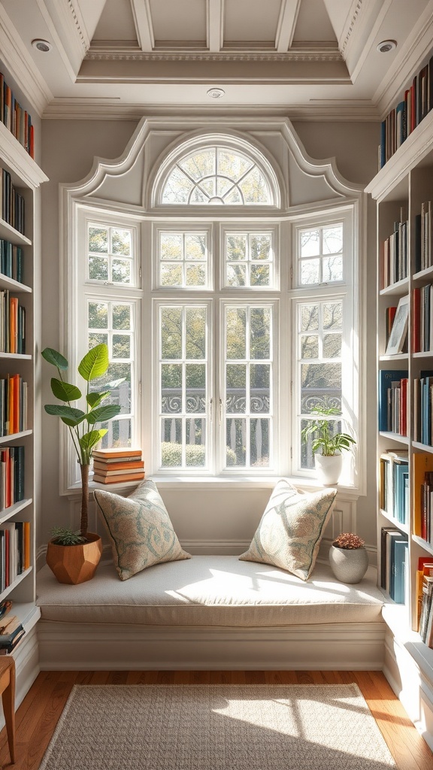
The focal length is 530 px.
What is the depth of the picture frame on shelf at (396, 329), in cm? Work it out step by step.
Endpoints: (408, 295), (393, 355)
True span ~ 33.0 cm
Span in pixels = sqrt((408 - 393)**2 + (355 - 295)**2) = 62 px
Depth = focal length * true span / span in pixels = 530 * 33.0 / 62 = 282.1 cm
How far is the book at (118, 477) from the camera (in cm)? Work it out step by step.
Endpoints: (92, 479), (144, 476)
True span ~ 34.0 cm
Span in pixels = sqrt((144 - 92)**2 + (479 - 476)**2) = 52 px
Depth = focal length * true span / span in pixels = 530 * 34.0 / 52 = 346.5 cm
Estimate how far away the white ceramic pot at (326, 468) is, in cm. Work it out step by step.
Endpoints: (328, 455), (328, 486)
True span ~ 20.1 cm
Span in pixels = 486 - 455 = 31 px
Depth = focal length * true span / span in pixels = 530 * 20.1 / 31 = 343.6 cm
